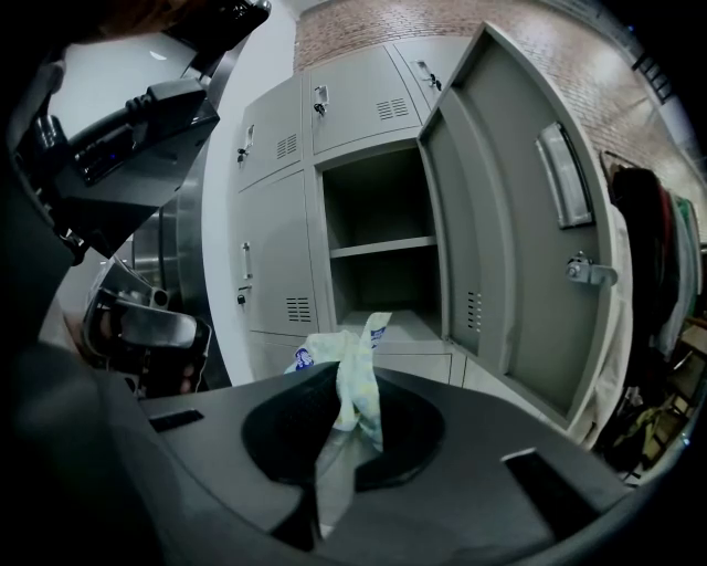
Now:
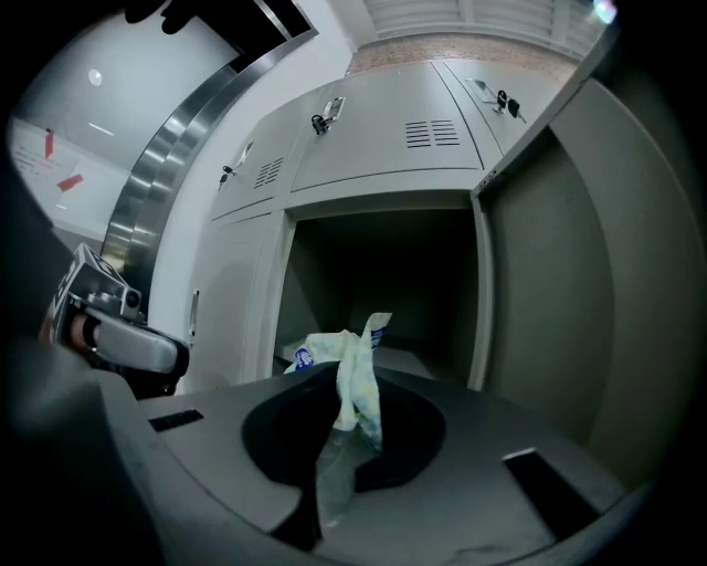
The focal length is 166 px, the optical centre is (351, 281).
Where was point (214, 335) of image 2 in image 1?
[277, 261]
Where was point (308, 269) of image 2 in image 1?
[328, 206]
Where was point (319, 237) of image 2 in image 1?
[329, 182]
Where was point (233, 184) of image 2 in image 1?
[249, 161]
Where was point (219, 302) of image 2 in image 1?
[276, 237]
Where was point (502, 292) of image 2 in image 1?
[437, 177]
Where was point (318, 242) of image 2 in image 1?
[329, 188]
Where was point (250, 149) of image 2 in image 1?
[253, 133]
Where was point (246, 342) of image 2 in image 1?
[310, 247]
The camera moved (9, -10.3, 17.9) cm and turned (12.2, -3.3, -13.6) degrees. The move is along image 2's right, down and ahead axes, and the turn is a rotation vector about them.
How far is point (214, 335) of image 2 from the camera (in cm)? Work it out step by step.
Match in image 1: (277, 261)
Lens distortion: too large to triangulate
Depth: about 24.9 cm
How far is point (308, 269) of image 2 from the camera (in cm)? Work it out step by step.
Match in image 1: (328, 206)
Lens distortion: small
Corrected for the turn = (328, 206) rotated by (-12.2, 3.3, 13.6) degrees = (352, 243)
Shift in x = 352 - 308 = 44 px
Pixels from centre = 352 - 351 = 1 px
Depth = (focal length * move right - pixels from centre * move ahead) / shift = (166 * 9 - 1 * 17.9) / 44 = (1494 - 17.9) / 44 = 1476.1 / 44 = 33.5 cm
